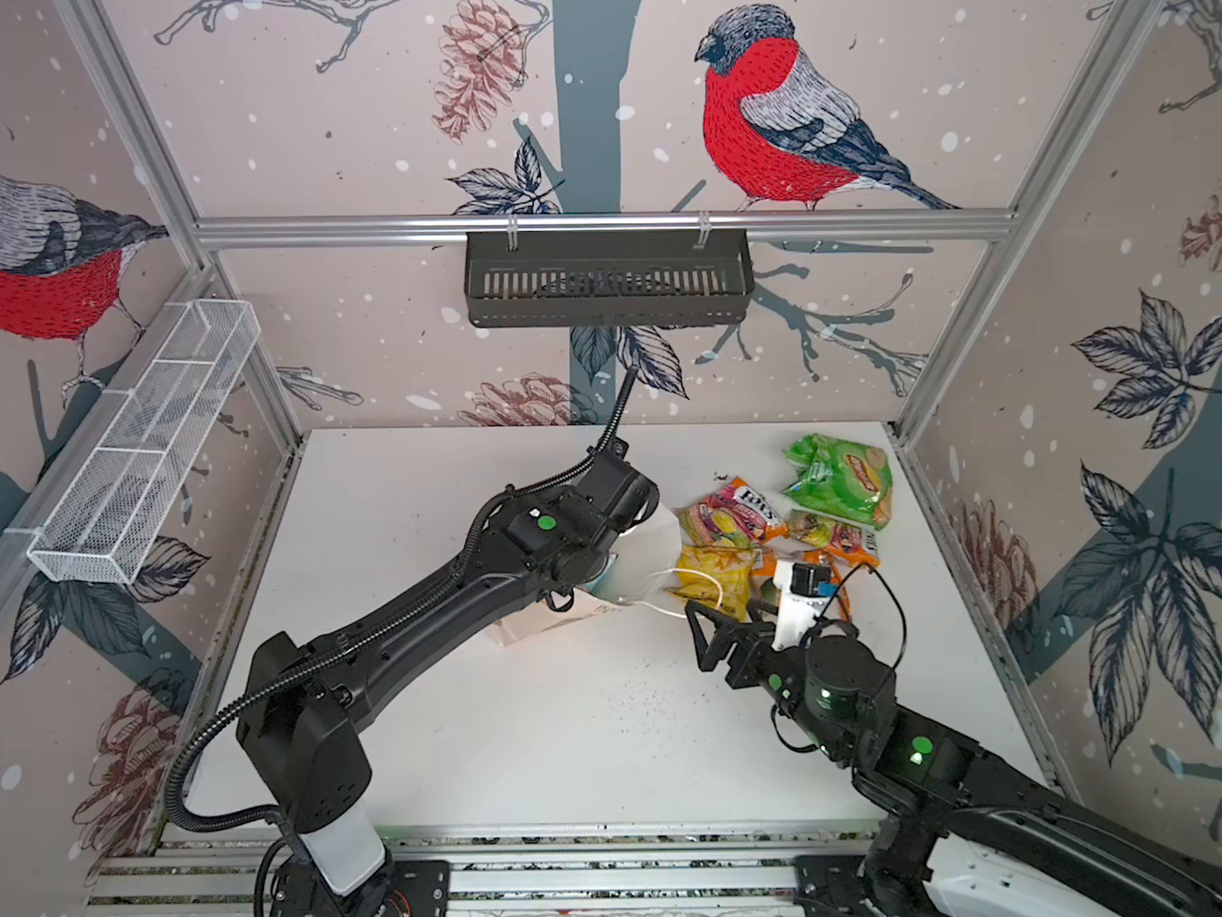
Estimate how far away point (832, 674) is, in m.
0.55
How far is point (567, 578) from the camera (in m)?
0.55
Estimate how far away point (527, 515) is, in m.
0.56
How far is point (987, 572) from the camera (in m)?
1.04
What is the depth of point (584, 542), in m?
0.55
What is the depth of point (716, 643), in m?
0.66
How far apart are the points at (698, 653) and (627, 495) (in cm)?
20.1
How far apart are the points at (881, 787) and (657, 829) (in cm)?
35.0
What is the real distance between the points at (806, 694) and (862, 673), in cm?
5.5
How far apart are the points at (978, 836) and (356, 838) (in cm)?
52.6
